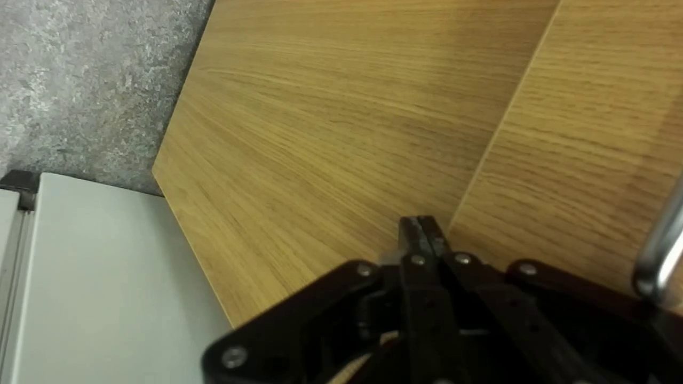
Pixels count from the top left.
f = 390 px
From the camera's viewpoint, is the spot at pixel (327, 228) closer in than the spot at pixel (156, 83)?

yes

Give me the depth of the spot at pixel (622, 247). Report lengths in cm.

The spot at pixel (622, 247) sits 12.0 centimetres from the camera.

Checking: how far is the spot at pixel (36, 33) from the spot at pixel (156, 83), in cm?

Going straight from the spot at pixel (36, 33) to the spot at pixel (156, 83) covers 17.5 centimetres.

Give the depth of the spot at pixel (36, 33) relative to the camera. Report lengths in cm.

Looking through the camera, the spot at pixel (36, 33) is about 59.7 centimetres away.

Relative to the camera, is the spot at pixel (224, 16) farther off than the spot at pixel (221, 234)?

yes

How far from the camera would you say the spot at pixel (176, 263) is, in cm?

The scene depth at the spot at pixel (176, 263) is 52.9 centimetres.

